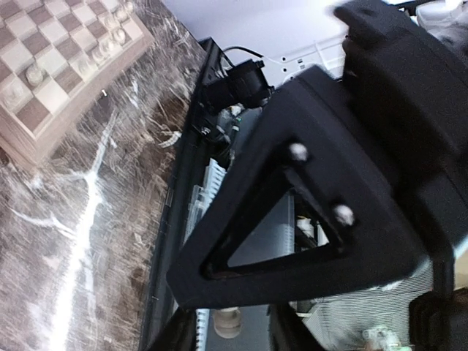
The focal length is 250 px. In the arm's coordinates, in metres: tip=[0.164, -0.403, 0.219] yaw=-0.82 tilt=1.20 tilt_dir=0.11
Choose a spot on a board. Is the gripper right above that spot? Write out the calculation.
Board: pixel (66, 47)
Where the gripper would land: (228, 309)
Gap right in the picture ≈ -0.076 m
Gap up in the picture ≈ 0.239 m
Picture right, in the arm's axes = (cos(yaw), sin(yaw)) = (cos(-0.82), sin(-0.82)) = (0.682, -0.731)
Picture up, in the arm's axes = (-sin(yaw), cos(yaw)) = (0.731, 0.682)
Move = gap right × picture right + gap up × picture up = -0.076 × (0.682, -0.731) + 0.239 × (0.731, 0.682) = (0.123, 0.219) m
New position = tip + move = (0.164, -0.403) + (0.123, 0.219) = (0.287, -0.184) m
Length of the move = √(0.123² + 0.219²) = 0.251 m
Lined up (within 0.02 m)? 0.251 ≥ 0.02, so no
